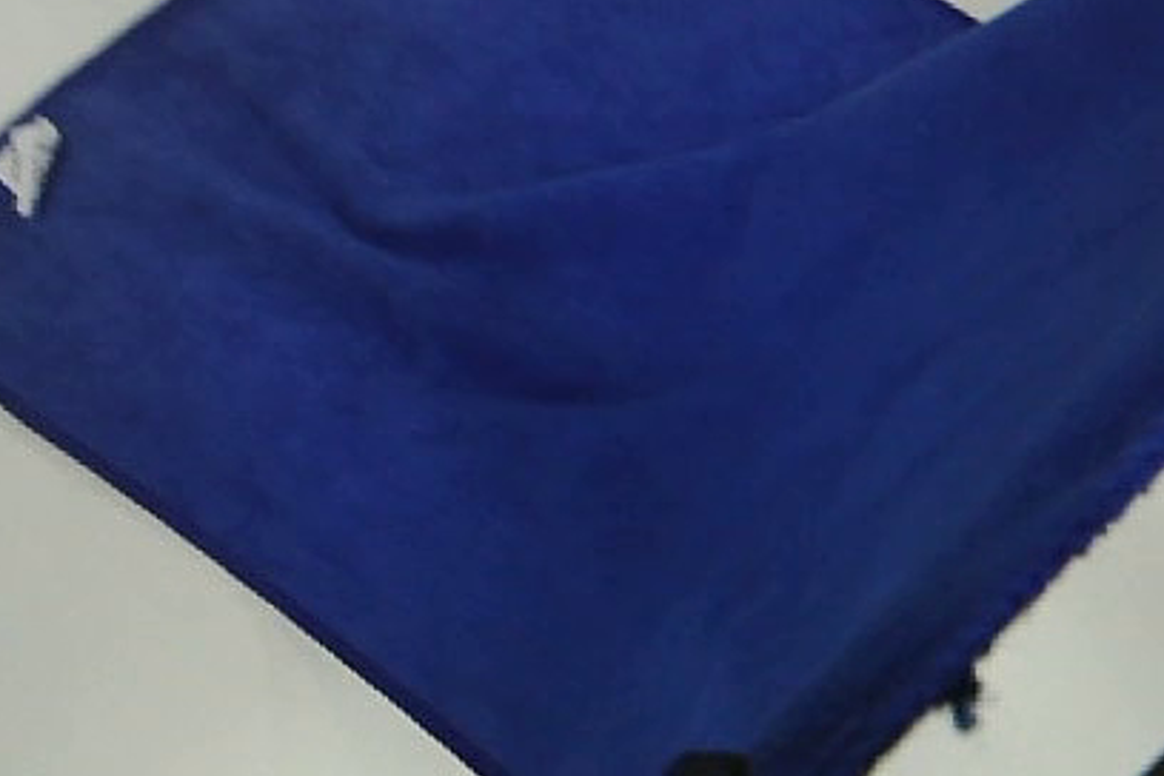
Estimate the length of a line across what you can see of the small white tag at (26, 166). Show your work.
Real size ≈ 2.6 cm
Opposite edges: (8, 190), (56, 130)
Size in the image = √((56 − 8)² + (190 − 130)²) = 77 px
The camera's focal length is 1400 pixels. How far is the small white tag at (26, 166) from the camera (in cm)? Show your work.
Distance = focal length × real size ÷ size in the image = 1400 × 2.6 ÷ 77 = 47.3 cm
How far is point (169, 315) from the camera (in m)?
0.470
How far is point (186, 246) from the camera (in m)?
0.477
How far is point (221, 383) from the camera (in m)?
0.466
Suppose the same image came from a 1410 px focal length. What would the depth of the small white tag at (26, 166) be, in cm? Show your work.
Distance = focal length × real size ÷ size in the image = 1410 × 2.6 ÷ 77 = 47.6 cm
